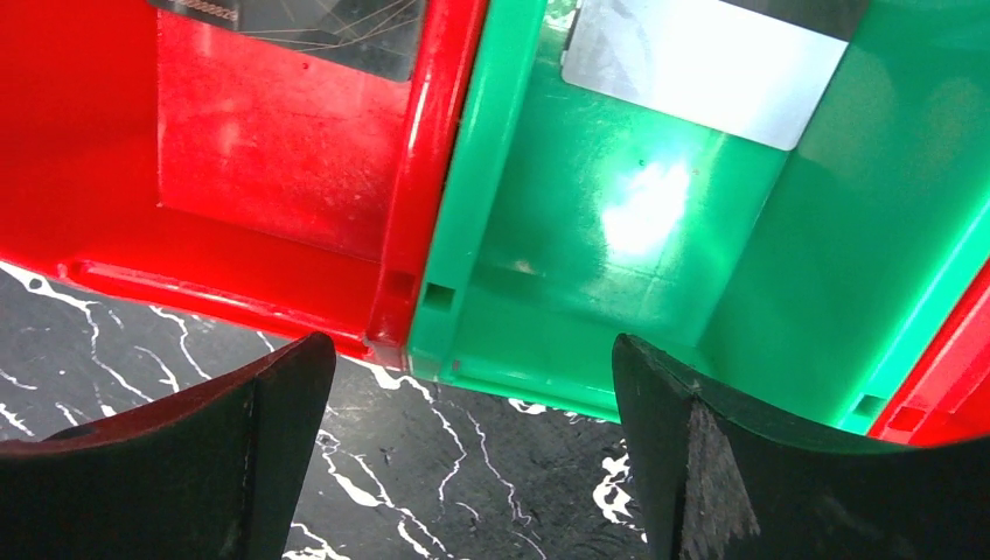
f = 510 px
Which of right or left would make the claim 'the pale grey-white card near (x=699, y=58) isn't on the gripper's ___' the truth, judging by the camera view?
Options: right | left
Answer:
left
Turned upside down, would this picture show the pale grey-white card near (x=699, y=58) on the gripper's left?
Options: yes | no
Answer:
yes
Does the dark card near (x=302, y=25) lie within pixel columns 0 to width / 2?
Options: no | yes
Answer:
yes
